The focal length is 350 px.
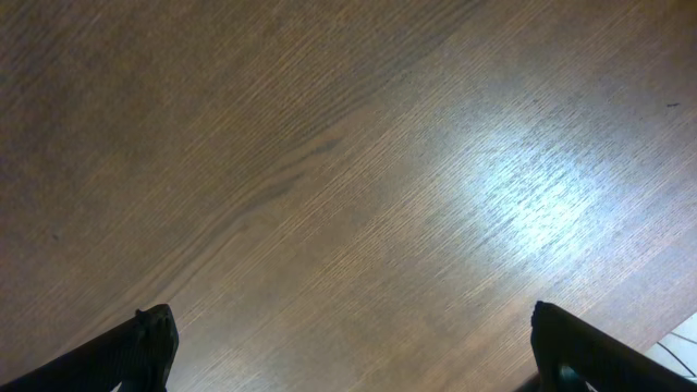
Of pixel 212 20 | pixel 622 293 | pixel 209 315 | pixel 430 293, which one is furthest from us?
pixel 622 293

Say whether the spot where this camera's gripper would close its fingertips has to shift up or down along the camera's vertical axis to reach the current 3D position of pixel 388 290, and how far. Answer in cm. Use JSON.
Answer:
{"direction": "down", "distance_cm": 4.9}

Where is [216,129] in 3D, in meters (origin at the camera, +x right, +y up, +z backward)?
(-0.095, 0.048, -0.261)

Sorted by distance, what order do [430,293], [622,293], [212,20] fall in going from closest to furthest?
1. [212,20]
2. [430,293]
3. [622,293]

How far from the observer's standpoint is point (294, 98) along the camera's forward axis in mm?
262

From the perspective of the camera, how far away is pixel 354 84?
0.866 feet

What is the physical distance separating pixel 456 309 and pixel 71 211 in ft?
1.079

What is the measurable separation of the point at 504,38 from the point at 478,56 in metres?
0.024

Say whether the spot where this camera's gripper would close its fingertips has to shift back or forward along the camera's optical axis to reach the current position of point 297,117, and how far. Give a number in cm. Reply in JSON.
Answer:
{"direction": "forward", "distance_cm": 17.1}

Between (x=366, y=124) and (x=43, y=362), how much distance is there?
12.98 inches

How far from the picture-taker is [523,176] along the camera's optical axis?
299 mm

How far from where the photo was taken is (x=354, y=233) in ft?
0.966

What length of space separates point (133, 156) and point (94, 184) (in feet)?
0.121

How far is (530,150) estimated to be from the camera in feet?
0.963

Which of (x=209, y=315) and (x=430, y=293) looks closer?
(x=209, y=315)

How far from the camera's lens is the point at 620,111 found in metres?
0.294

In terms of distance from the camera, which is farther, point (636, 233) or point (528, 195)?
point (636, 233)

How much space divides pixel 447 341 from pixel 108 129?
335 mm

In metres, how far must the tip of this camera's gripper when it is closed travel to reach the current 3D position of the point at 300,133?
0.195

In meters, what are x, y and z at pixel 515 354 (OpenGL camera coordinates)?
(0.169, -0.158, -0.347)

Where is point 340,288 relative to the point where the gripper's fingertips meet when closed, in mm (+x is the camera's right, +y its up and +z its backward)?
(-4, -46, -211)

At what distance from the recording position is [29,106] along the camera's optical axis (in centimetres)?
24.2

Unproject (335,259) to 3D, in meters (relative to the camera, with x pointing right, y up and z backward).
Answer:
(-0.008, -0.055, -0.299)

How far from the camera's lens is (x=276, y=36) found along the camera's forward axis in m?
0.250

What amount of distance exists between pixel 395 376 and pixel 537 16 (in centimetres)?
33.2

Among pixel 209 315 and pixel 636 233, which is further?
pixel 636 233

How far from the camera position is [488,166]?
0.293m
